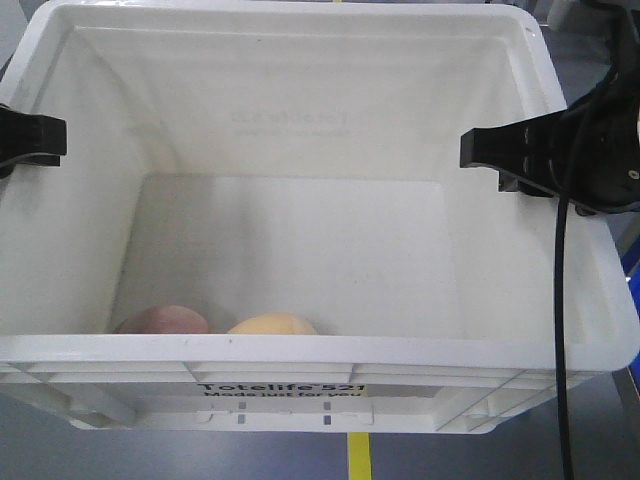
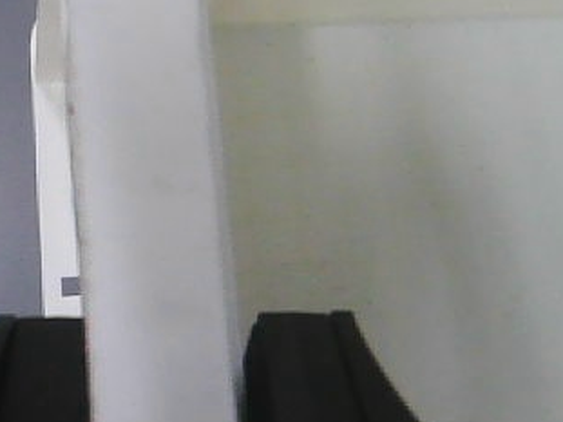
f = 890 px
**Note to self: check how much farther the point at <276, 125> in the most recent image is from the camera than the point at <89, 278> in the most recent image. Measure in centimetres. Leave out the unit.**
25.5

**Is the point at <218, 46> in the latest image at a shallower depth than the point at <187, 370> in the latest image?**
no

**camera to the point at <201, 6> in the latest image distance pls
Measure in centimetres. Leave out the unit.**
9.3

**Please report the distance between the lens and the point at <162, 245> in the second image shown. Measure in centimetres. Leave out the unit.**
8.8

